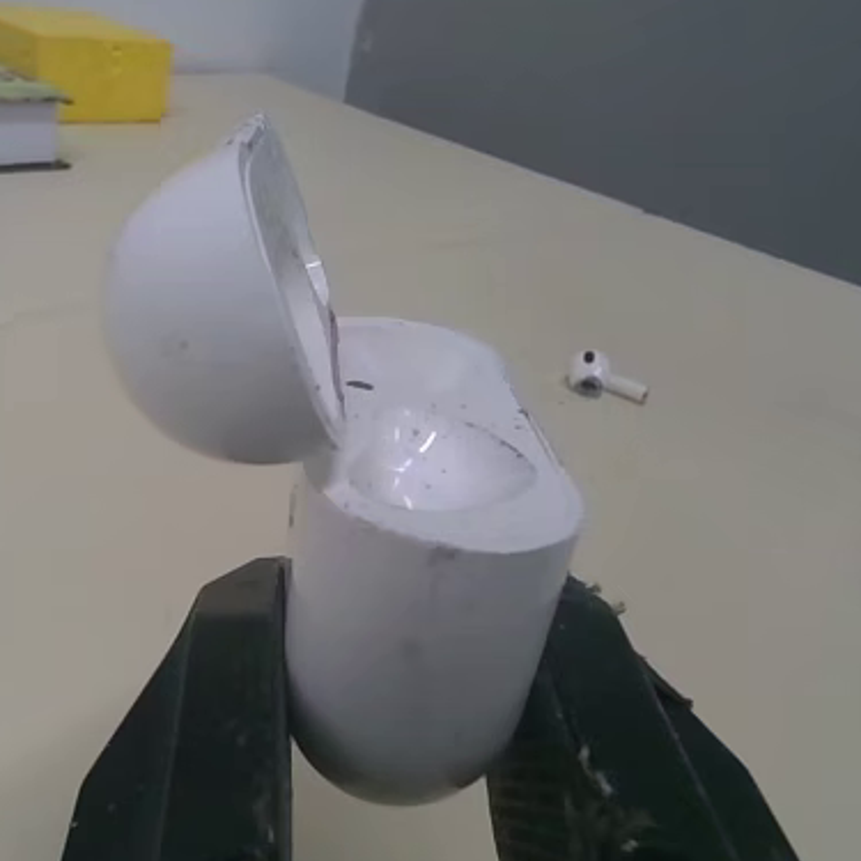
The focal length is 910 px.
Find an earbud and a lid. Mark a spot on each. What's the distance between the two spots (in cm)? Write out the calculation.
Earbud: at (591, 375), depth ≈ 32.9 cm
Lid: at (219, 315), depth ≈ 5.9 cm
Offset across the image ≈ 11.4 cm
Depth offset = 32.9 - 5.9 = 27.0 cm
Distance = √(offset across the image² + depth offset²) = √(11.4² + 27.0²) = 29.3 cm
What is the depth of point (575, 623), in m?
0.075
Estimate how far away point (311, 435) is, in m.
0.064
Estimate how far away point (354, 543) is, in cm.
6.3
